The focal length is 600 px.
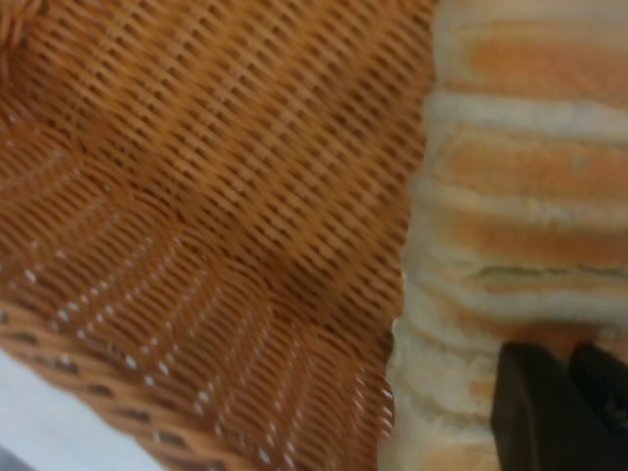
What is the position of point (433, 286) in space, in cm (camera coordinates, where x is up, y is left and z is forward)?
(-1.0, -2.7, 12.9)

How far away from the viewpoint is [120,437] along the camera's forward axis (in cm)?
27.0

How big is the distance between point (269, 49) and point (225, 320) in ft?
0.352

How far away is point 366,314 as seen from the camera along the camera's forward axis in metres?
0.252

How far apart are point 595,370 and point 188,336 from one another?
0.435 feet

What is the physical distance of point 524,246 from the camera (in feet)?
0.382

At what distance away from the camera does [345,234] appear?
244 mm

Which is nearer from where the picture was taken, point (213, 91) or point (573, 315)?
point (573, 315)

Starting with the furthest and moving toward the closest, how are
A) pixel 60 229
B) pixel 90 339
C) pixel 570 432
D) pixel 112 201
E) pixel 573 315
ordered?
pixel 112 201, pixel 60 229, pixel 90 339, pixel 573 315, pixel 570 432

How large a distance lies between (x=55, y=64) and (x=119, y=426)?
0.146m

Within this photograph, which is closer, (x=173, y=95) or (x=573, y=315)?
(x=573, y=315)

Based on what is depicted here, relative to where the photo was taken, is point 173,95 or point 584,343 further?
point 173,95

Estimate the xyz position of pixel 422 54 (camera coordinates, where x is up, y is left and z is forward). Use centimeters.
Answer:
(7.1, -4.3, 22.8)

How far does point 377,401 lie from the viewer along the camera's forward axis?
0.780 ft

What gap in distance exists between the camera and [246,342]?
0.722 feet

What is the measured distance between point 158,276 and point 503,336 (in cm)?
13.7

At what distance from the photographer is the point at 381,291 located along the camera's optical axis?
249 mm

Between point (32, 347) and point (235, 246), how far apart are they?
0.092 m

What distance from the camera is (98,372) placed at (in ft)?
0.582

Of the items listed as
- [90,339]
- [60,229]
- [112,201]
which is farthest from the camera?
[112,201]

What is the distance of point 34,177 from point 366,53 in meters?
0.132

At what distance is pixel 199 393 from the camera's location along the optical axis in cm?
19.1

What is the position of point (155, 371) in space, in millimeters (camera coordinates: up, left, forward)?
(-41, 48, 187)
